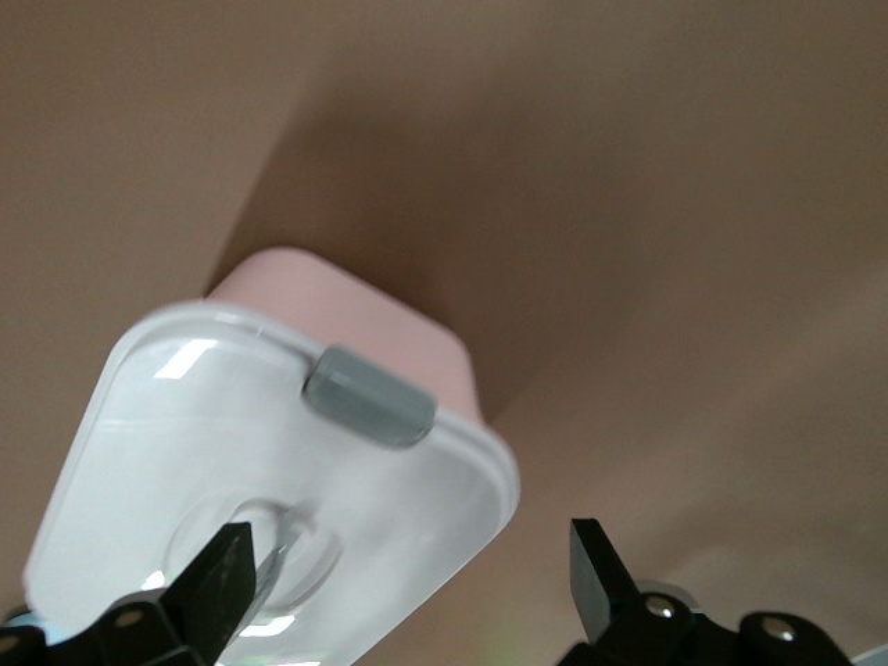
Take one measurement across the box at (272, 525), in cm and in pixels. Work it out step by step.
Physical span: about 23.7 cm
Edges: (73, 444), (435, 592)
Apparent span = sqrt((435 - 73)^2 + (592 - 444)^2) = 391 px
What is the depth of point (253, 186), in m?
0.366
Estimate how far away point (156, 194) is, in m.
0.370
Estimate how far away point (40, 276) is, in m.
0.404
